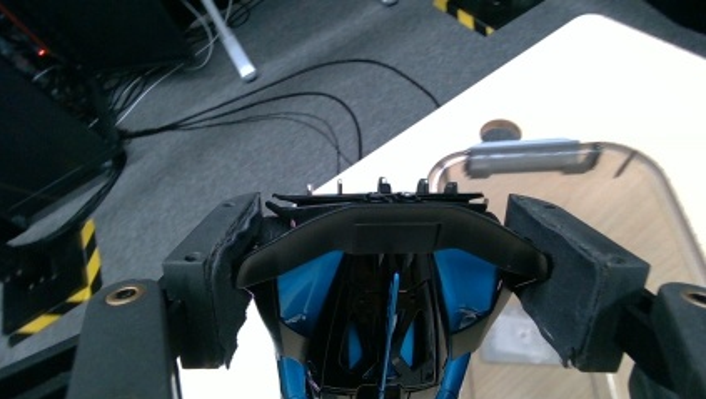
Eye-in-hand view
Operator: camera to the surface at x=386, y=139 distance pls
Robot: The distance from the camera to the surface at x=386, y=139 is 1.30 m.
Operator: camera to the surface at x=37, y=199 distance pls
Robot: The distance from the camera to the surface at x=37, y=199 is 1.36 m.
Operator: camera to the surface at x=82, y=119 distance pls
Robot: The distance from the camera to the surface at x=82, y=119 is 1.48 m.
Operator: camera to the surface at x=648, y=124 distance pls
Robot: The distance from the camera to the surface at x=648, y=124 is 0.41 m.
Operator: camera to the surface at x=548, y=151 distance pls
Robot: The distance from the camera to the surface at x=548, y=151 is 0.29 m.
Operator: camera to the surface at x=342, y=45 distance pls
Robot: The distance from the camera to the surface at x=342, y=45 is 1.62 m.
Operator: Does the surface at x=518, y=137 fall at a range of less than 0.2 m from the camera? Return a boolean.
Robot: false
